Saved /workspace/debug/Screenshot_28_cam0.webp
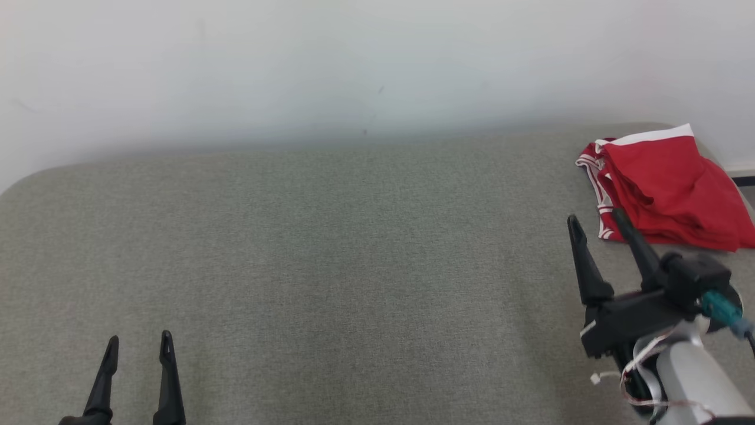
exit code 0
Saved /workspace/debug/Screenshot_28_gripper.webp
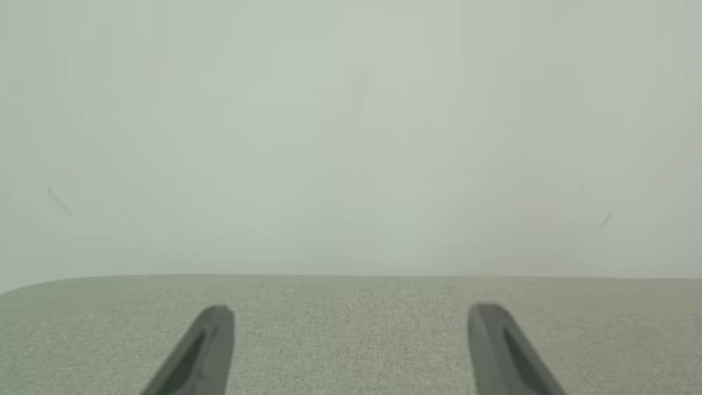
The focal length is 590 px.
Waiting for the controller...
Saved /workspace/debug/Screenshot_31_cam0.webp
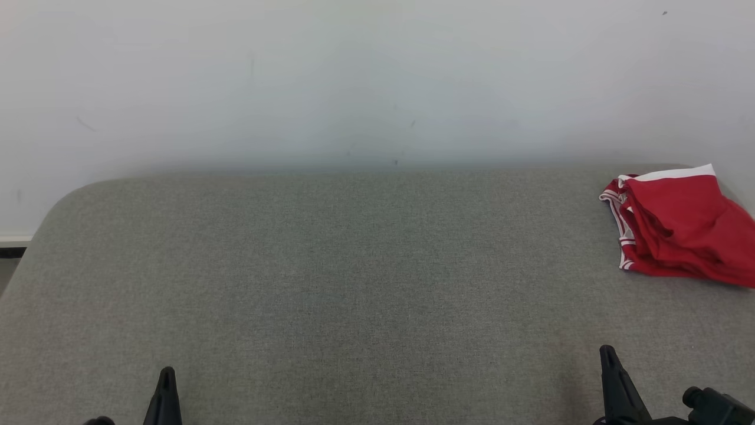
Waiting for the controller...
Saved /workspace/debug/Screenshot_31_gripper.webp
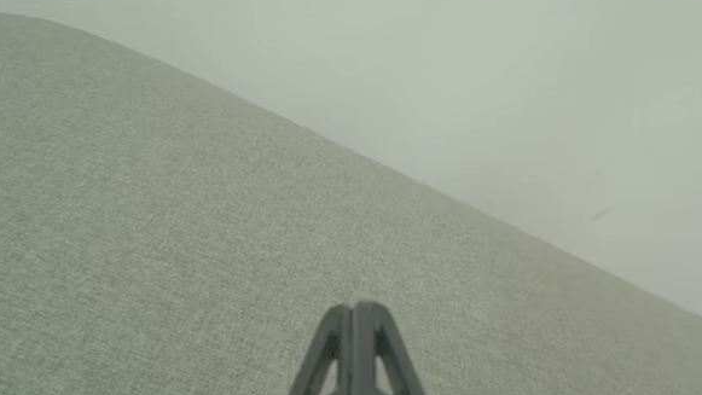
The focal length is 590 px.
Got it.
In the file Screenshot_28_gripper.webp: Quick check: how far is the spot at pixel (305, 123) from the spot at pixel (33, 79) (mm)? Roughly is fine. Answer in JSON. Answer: {"estimate_mm": 271}
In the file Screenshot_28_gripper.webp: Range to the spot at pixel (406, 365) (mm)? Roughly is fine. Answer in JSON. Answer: {"estimate_mm": 339}
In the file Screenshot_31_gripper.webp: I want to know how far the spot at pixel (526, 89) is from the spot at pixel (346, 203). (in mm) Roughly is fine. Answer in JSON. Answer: {"estimate_mm": 318}
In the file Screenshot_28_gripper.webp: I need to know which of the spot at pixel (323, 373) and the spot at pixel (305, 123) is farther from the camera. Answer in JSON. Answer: {"estimate": "spot at pixel (305, 123)"}
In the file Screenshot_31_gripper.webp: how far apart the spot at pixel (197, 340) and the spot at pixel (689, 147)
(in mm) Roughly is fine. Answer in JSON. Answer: {"estimate_mm": 577}
